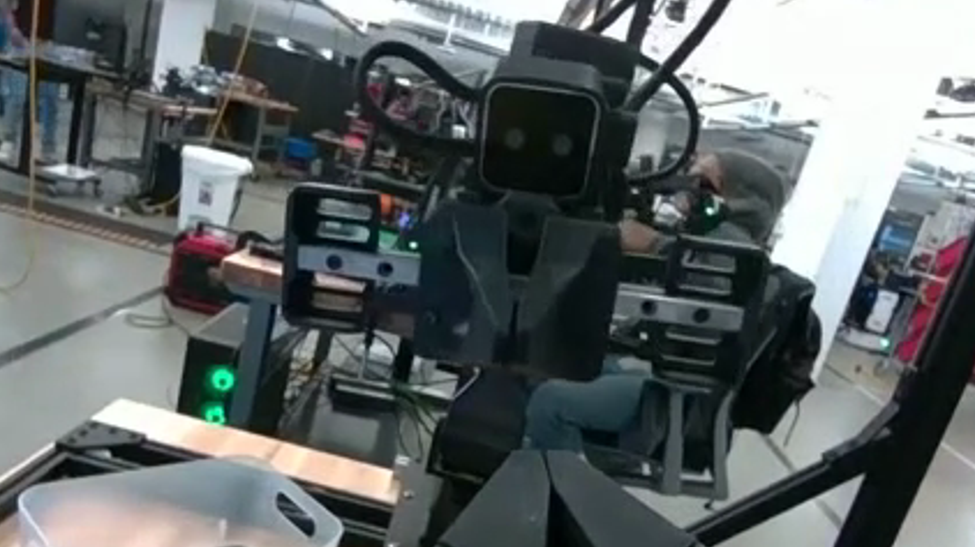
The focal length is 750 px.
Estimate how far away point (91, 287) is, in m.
3.787
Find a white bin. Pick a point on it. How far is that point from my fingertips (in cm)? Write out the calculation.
Where the fingertips would meet: pixel (547, 487), depth ≈ 11.0 cm
White bin: pixel (213, 169), depth ≈ 468.6 cm
Ahead = object depth − fingertip depth = 468.6 − 11.0 = 457.6 cm
Right of the fingertips ≈ -167.1 cm
Down from the fingertips ≈ -119.5 cm
Distance = √(ahead² + right² + down²) = √(457.6² + (-167.1)² + (-119.5)²) = 501.6 cm
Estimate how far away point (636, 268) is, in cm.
30.0
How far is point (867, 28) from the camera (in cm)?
446.3
